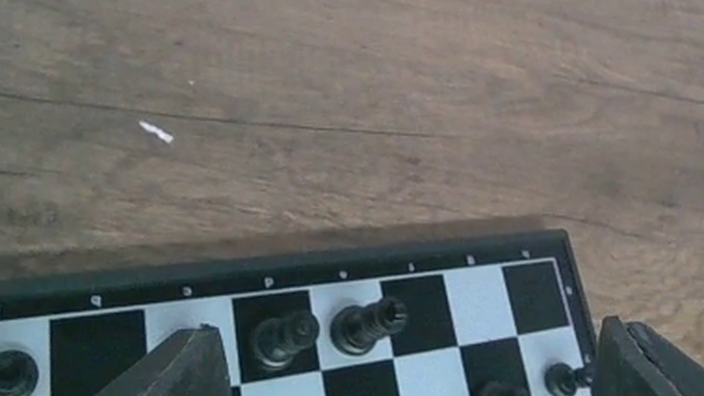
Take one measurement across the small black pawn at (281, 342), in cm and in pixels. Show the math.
Real size ≈ 2.5 cm
Opposite edges: (254, 349), (319, 333)
Apparent size = sqrt((319 - 254)^2 + (349 - 333)^2) = 67 px
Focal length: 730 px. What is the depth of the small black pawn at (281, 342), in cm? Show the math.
Distance = focal length * real size / apparent size = 730 * 2.5 / 67 = 27.2 cm
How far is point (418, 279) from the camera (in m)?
0.32
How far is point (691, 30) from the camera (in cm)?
51.6
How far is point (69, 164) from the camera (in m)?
0.29
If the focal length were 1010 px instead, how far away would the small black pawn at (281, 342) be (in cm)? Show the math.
Distance = focal length * real size / apparent size = 1010 * 2.5 / 67 = 37.7 cm
